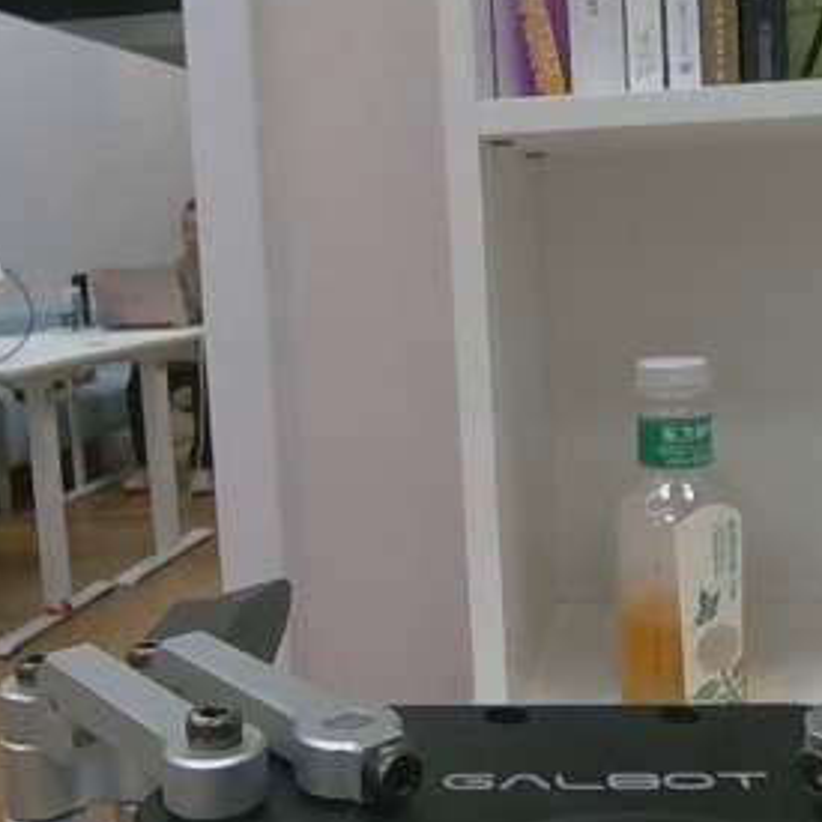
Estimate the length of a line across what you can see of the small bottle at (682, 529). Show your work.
Actual span ≈ 6.4 cm
Edges: (620, 531), (740, 528)
Span in the image = √((740 - 620)² + (531 - 528)²) = 120 px
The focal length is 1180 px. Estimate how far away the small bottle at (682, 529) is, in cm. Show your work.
Depth = focal length · actual span / span in the image = 1180 · 6.4 / 120 = 62.9 cm
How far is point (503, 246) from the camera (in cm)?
67.9
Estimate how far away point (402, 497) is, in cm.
89.5
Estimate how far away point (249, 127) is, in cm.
87.5
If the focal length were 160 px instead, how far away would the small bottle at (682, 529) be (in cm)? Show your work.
Depth = focal length · actual span / span in the image = 160 · 6.4 / 120 = 8.5 cm
